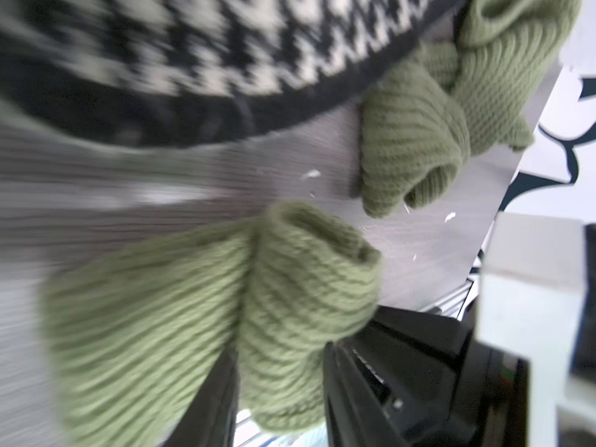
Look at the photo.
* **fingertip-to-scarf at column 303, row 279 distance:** 3.0 centimeters
